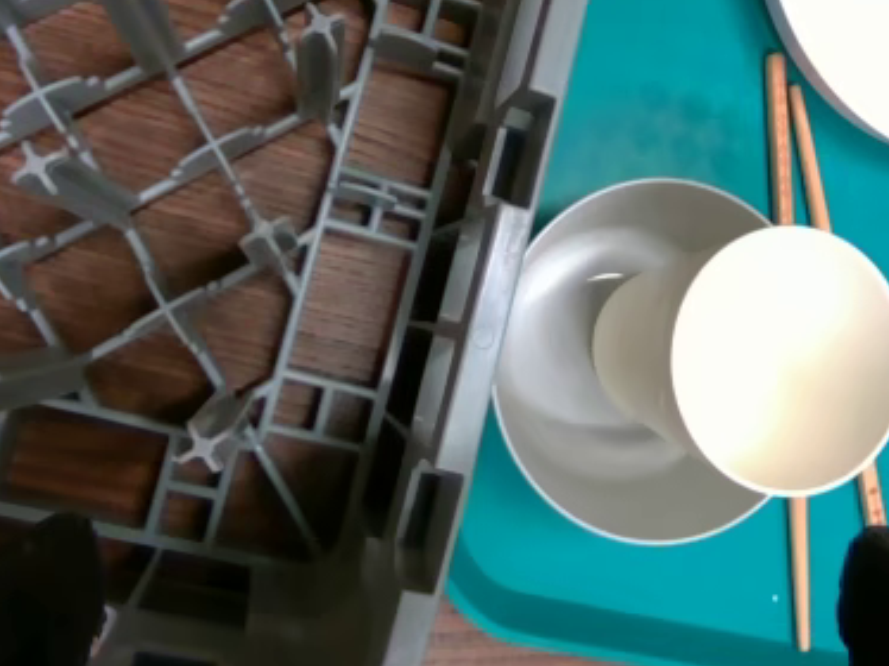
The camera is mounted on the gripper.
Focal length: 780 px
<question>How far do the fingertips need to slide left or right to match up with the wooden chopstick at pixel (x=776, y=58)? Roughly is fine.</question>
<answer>Right 0.12 m.</answer>
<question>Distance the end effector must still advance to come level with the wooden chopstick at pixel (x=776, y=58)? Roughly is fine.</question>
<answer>Approx. 0.25 m.</answer>
